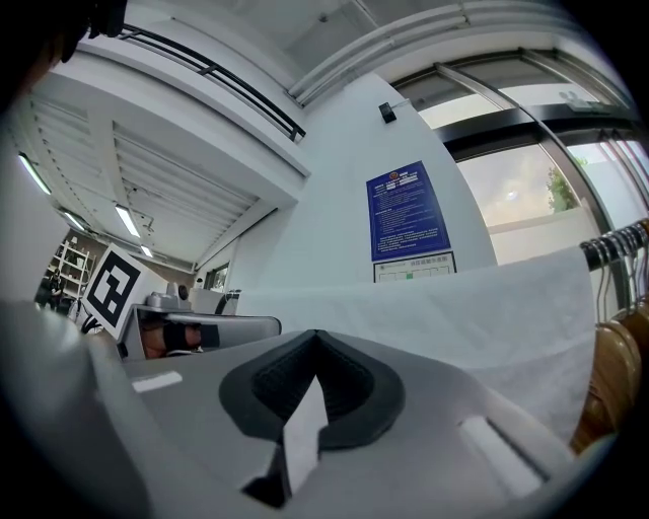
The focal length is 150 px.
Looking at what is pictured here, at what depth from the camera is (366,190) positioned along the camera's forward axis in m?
0.751

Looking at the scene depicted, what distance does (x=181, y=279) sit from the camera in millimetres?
4392

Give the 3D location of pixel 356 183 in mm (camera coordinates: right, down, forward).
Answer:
(187, -413, 815)

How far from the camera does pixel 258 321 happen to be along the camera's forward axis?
0.428 ft

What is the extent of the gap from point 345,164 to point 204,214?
6.681ft

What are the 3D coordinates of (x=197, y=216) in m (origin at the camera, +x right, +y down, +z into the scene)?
(-1.863, -0.593, 1.854)

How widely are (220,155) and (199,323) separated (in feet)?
3.788

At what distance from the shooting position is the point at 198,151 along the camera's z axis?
28.47 inches

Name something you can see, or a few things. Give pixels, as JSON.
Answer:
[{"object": "cloth", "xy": [487, 305]}]

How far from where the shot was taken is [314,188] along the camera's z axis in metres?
1.107

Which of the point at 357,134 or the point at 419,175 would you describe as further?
the point at 357,134

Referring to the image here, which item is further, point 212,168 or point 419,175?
point 212,168

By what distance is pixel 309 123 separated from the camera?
186.4 centimetres

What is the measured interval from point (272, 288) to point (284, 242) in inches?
13.82

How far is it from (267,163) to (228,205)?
38.79 inches

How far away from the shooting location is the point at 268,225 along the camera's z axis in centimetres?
146.7

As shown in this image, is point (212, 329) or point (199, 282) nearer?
point (212, 329)

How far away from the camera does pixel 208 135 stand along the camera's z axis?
679mm
